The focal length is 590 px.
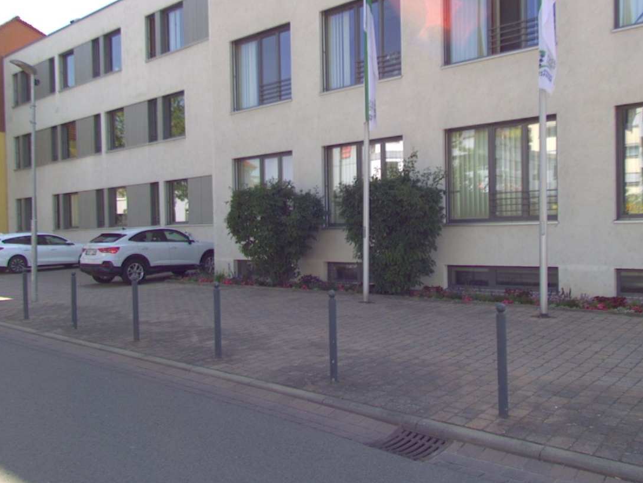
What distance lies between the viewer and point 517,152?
11813 mm

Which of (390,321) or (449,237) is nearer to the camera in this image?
(390,321)

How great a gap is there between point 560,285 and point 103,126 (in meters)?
21.3

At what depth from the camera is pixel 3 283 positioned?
19.1m

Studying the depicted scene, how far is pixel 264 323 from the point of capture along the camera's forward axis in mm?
9490

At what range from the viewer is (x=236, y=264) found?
660 inches

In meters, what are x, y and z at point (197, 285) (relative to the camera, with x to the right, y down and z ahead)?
(-3.18, 1.12, 15.24)

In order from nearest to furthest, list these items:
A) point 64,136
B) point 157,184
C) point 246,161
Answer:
point 246,161 < point 157,184 < point 64,136

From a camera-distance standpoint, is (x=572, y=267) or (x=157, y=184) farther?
(x=157, y=184)

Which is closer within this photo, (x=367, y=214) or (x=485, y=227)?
(x=367, y=214)

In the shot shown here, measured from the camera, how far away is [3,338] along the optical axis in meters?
9.10

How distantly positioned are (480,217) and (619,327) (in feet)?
16.1

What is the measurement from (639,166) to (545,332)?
4281 mm

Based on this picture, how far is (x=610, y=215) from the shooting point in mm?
10251

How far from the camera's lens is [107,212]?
25931 millimetres

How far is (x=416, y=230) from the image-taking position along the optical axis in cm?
1110

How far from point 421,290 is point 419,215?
236 centimetres

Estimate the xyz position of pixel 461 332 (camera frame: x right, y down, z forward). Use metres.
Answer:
(1.96, 1.23, 8.19)

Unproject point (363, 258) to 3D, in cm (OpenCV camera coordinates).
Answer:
(86, 32, 1180)

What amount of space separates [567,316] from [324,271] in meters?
6.74

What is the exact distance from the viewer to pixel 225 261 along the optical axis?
666 inches

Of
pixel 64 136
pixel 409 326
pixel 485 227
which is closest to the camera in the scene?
pixel 409 326

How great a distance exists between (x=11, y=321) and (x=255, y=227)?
5306mm
